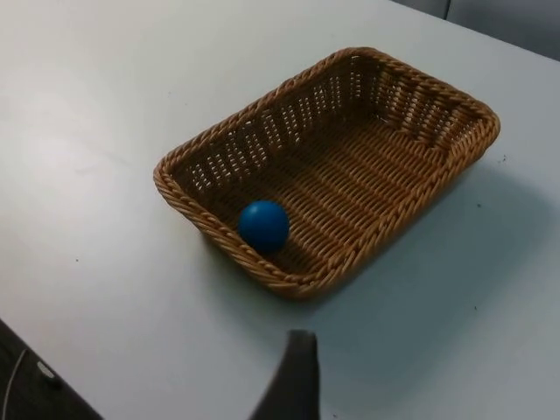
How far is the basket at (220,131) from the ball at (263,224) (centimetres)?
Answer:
Roughly 11.1 cm in a straight line.
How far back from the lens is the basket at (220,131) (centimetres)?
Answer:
The depth is 50.1 cm.
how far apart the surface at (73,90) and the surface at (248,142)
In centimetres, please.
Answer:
26.2 cm
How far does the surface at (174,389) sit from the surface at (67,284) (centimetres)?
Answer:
I'd say 14.1 cm.
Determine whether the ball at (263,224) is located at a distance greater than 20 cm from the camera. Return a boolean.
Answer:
True
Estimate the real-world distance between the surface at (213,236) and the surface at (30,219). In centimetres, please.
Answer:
~21.0 cm
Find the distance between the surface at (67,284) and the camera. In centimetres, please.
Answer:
The camera is 46.5 cm from the surface at (67,284).
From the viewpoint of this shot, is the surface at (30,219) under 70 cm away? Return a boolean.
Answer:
True
